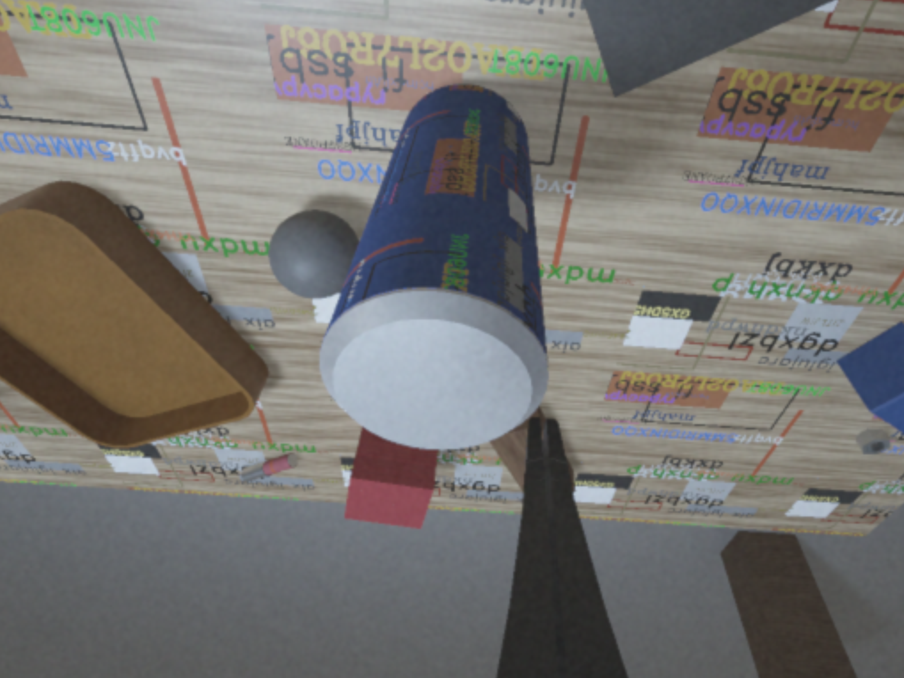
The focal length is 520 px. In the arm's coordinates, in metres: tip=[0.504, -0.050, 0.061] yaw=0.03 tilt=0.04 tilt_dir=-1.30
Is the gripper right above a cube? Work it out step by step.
Cube: at (389, 481)
Going straight down, the gripper lands at: (537, 382)
Gap right in the image ≈ -0.068 m
Gap up in the image ≈ -0.188 m
Image right, in the arm's axes = (cos(yaw), sin(yaw)) = (cos(0.03), sin(0.03)) = (1.000, 0.030)
Image up, in the arm's axes = (-sin(yaw), cos(yaw)) = (-0.030, 1.000)
Move = gap right × image right + gap up × image up = -0.068 × (1.000, 0.030) + (-0.188) × (-0.030, 1.000) = (-0.062, -0.190) m
Goal = tip + move = (0.504, -0.050) + (-0.062, -0.190) = (0.442, -0.240) m
Distance to move = √((-0.062)² + (-0.190)²) = 0.200 m
Lined up (within 0.02 m)? 0.200 ≥ 0.02, so no
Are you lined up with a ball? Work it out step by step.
Ball: at (313, 252)
Going straight down, the gripper lands at: (537, 382)
Gap right in the image ≈ -0.085 m
Gap up in the image ≈ -0.035 m (measured parallel to the ground, though from here the point appears above the landing spot)
Image right, in the arm's axes = (cos(yaw), sin(yaw)) = (cos(0.03), sin(0.03)) = (1.000, 0.030)
Image up, in the arm's axes = (-sin(yaw), cos(yaw)) = (-0.030, 1.000)
Move = gap right × image right + gap up × image up = -0.085 × (1.000, 0.030) + (-0.035) × (-0.030, 1.000) = (-0.084, -0.038) m
Goal = tip + move = (0.504, -0.050) + (-0.084, -0.038) = (0.420, -0.088) m
Distance to move = √((-0.084)² + (-0.038)²) = 0.092 m
Lined up (within 0.02 m)? 0.092 ≥ 0.02, so no
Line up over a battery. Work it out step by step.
Battery: at (269, 467)
Going straight down, the gripper lands at: (537, 382)
Gap right in the image ≈ -0.165 m
Gap up in the image ≈ -0.240 m
Image right, in the arm's axes = (cos(yaw), sin(yaw)) = (cos(0.03), sin(0.03)) = (1.000, 0.030)
Image up, in the arm's axes = (-sin(yaw), cos(yaw)) = (-0.030, 1.000)
Move = gap right × image right + gap up × image up = -0.165 × (1.000, 0.030) + (-0.240) × (-0.030, 1.000) = (-0.158, -0.245) m
Goal = tip + move = (0.504, -0.050) + (-0.158, -0.245) = (0.346, -0.295) m
Distance to move = √((-0.158)² + (-0.245)²) = 0.292 m
Lined up before the move (within 0.02 m)? 0.292 ≥ 0.02, so no
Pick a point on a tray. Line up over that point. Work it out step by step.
Tray: at (86, 318)
Going straight down, the gripper lands at: (537, 382)
Gap right in the image ≈ -0.233 m
Gap up in the image ≈ -0.106 m (measured parallel to the ground, though from here the point appears above the landing spot)
Image right, in the arm's axes = (cos(yaw), sin(yaw)) = (cos(0.03), sin(0.03)) = (1.000, 0.030)
Image up, in the arm's axes = (-sin(yaw), cos(yaw)) = (-0.030, 1.000)
Move = gap right × image right + gap up × image up = -0.233 × (1.000, 0.030) + (-0.106) × (-0.030, 1.000) = (-0.230, -0.113) m
Goal = tip + move = (0.504, -0.050) + (-0.230, -0.113) = (0.274, -0.163) m
Distance to move = √((-0.230)² + (-0.113)²) = 0.256 m
Lined up before the move (within 0.02 m)? 0.256 ≥ 0.02, so no
